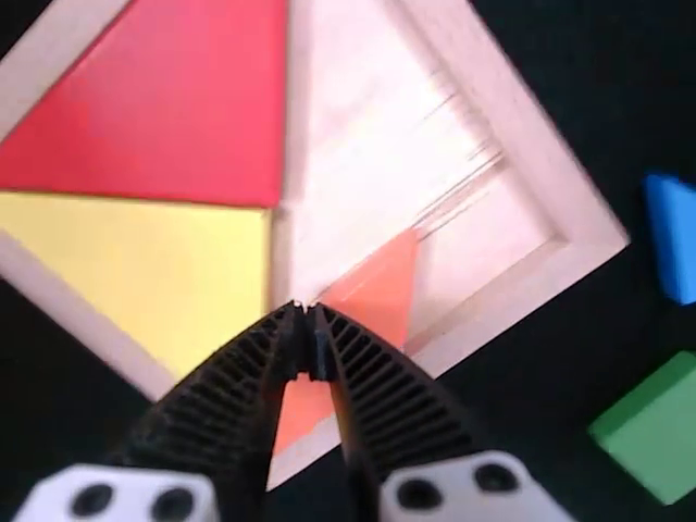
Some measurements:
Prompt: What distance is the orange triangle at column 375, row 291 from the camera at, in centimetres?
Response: 12.5 cm.

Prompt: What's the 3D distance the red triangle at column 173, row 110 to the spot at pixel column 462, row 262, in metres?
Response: 0.078 m.

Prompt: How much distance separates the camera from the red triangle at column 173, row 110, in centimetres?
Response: 11.0 cm.

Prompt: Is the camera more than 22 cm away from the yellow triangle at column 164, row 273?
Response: Nope.

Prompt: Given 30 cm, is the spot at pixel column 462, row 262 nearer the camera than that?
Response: Yep.

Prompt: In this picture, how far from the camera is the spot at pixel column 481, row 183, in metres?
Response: 0.119 m.

